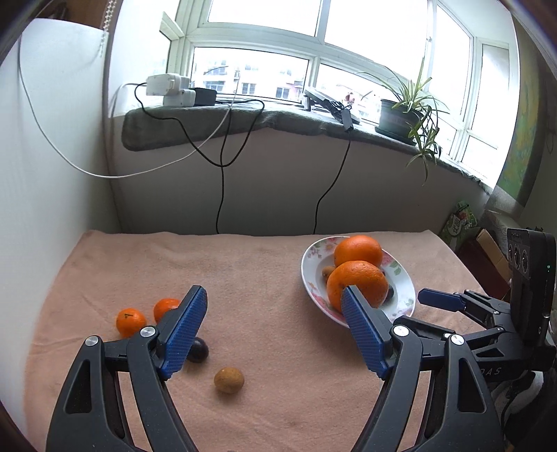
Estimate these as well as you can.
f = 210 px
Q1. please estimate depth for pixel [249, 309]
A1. roughly 0.243 meters

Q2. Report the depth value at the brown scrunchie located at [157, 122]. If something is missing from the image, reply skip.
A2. skip

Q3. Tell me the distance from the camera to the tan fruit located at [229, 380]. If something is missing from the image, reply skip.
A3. roughly 0.152 meters

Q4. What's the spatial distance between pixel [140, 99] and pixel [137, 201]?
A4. roughly 0.248 meters

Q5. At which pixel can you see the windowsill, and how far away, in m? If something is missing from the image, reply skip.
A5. [244, 118], 0.368 meters

